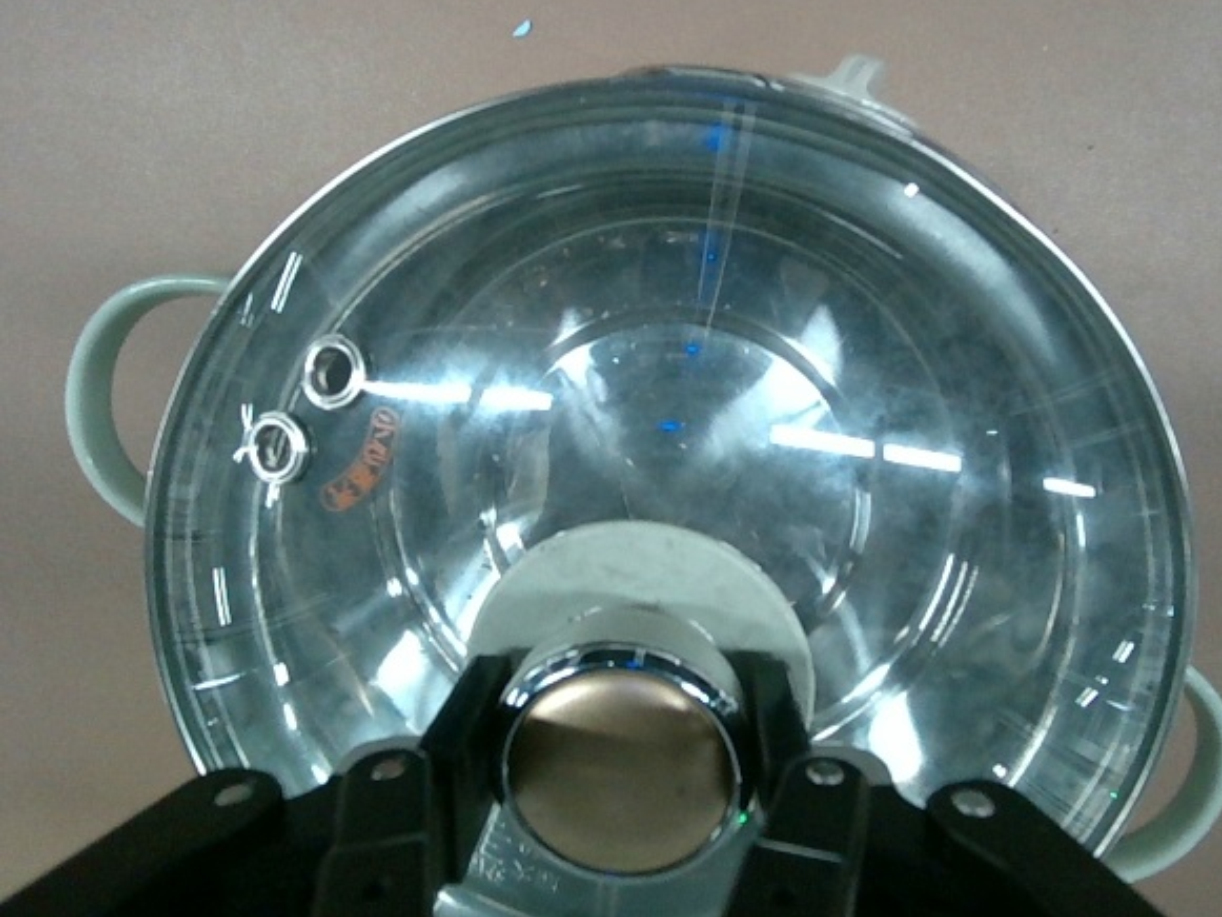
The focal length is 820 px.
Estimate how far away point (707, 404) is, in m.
0.191
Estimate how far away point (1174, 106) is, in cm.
28.7
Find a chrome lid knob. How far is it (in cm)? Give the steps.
Position in the image: (623, 762)
Endpoints: (622, 608), (622, 871)
Apparent size = 871 − 608 = 263 px
Actual size ≈ 4.4 cm
Depth = focal length × actual size / apparent size = 820 × 4.4 / 263 = 13.7 cm
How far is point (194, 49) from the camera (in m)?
0.300
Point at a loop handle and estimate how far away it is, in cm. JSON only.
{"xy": [102, 400], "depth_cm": 20.3}
